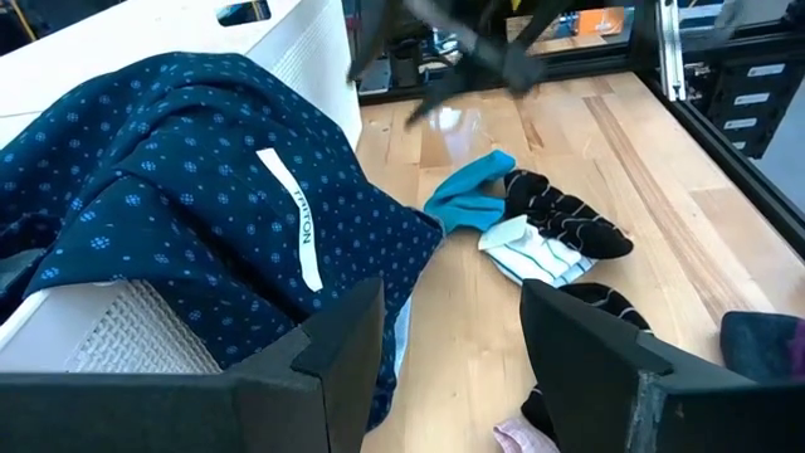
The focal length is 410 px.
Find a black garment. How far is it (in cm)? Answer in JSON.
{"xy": [569, 222], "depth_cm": 38.3}
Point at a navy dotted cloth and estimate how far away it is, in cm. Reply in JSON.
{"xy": [141, 190], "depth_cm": 14.8}
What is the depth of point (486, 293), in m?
0.390
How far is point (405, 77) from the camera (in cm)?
70.2
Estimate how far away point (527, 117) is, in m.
0.651
